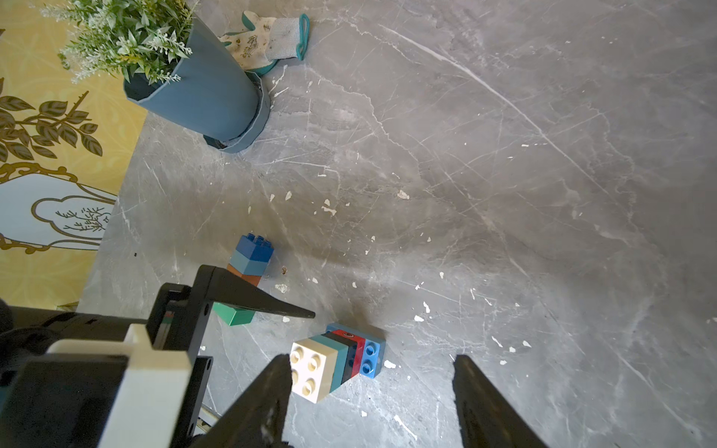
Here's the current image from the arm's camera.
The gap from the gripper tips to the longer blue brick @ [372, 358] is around 172 millimeters.
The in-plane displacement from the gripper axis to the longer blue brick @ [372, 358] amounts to 5 millimeters to the right and 135 millimeters down.
